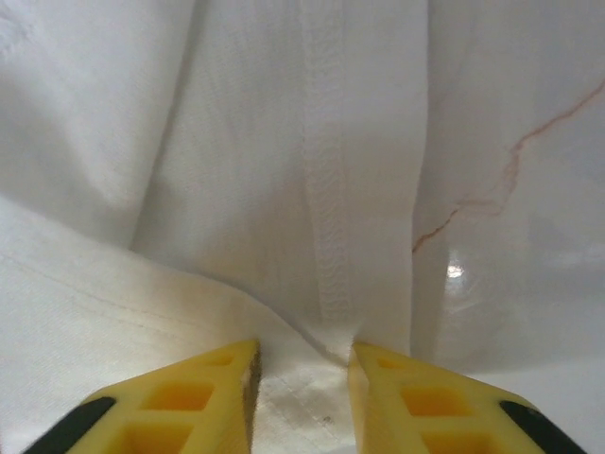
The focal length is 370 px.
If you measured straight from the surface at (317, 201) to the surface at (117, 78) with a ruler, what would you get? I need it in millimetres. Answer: Roughly 44 mm
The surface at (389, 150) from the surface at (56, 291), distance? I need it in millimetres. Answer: Roughly 85 mm
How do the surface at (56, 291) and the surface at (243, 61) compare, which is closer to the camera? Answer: The surface at (243, 61)
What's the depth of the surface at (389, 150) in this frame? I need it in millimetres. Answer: Roughly 71 mm
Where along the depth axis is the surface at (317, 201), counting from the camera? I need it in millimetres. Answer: Roughly 76 mm
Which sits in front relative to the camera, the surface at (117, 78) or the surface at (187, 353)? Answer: The surface at (117, 78)
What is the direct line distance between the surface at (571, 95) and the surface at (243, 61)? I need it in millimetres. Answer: Roughly 58 mm
